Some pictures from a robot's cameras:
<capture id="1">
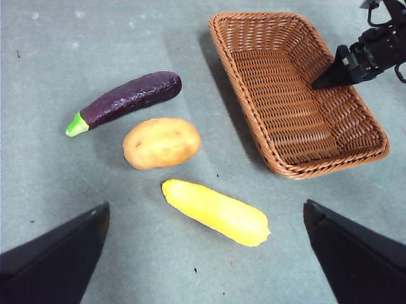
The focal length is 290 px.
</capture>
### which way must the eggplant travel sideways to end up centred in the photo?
right

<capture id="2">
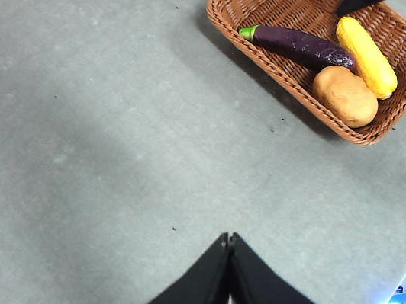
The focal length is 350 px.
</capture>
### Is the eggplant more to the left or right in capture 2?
right

